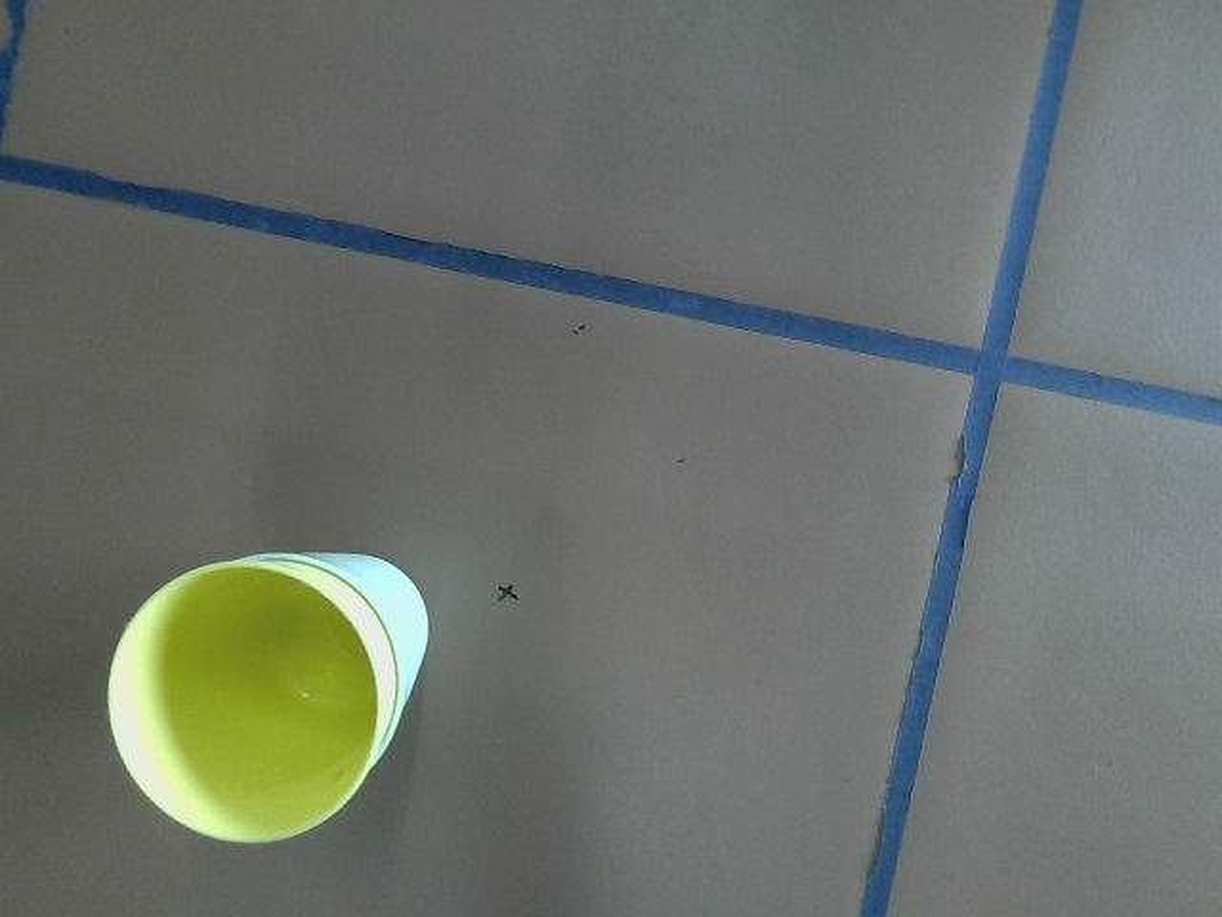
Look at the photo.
Input: Would you mind estimating how wide the green cup near column 264, row 669 is?
[1] 8.0cm
[2] 5.3cm
Output: 1
